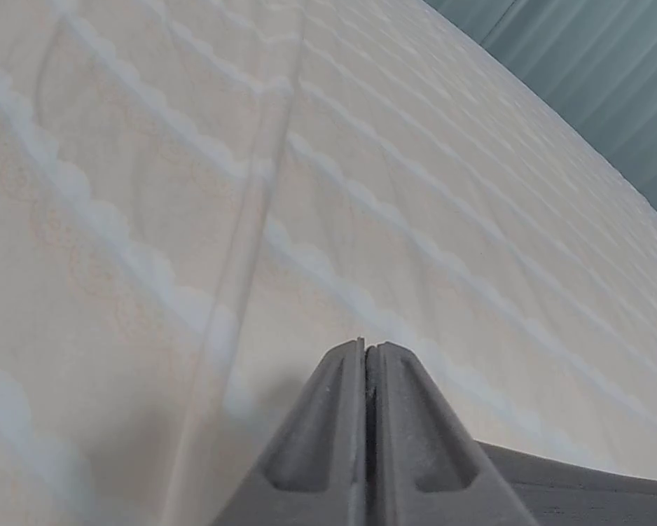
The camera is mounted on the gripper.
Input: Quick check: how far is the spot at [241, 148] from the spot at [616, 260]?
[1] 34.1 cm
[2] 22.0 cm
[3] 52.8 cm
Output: 3
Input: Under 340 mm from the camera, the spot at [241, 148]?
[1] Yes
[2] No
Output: 1
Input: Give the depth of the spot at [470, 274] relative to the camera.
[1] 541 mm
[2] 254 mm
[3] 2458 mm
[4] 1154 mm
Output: 2
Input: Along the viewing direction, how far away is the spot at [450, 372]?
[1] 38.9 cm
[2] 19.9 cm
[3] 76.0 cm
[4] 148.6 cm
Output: 2
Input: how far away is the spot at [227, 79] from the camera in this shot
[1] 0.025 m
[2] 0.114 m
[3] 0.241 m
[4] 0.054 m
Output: 3
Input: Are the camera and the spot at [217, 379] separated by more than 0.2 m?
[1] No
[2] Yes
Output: 1
